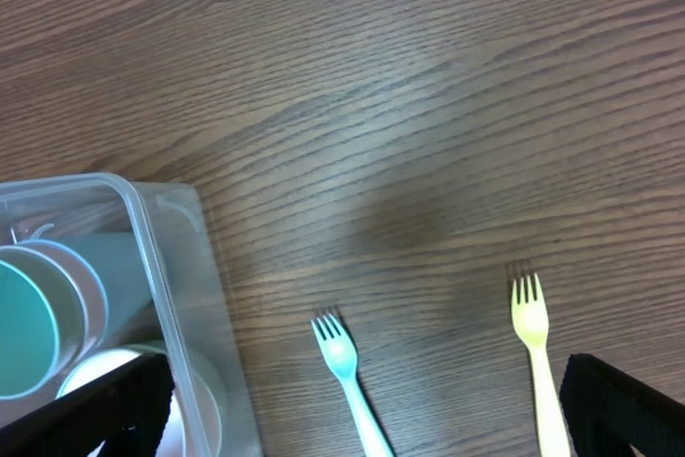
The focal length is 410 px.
To drag the mint-green round plastic cup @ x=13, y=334 away from the centre of the photo, which way should it be pulled, right or left?
left
Looking through the wrist camera, on which side of the gripper would you not find the mint-green round plastic cup: right or left?
right
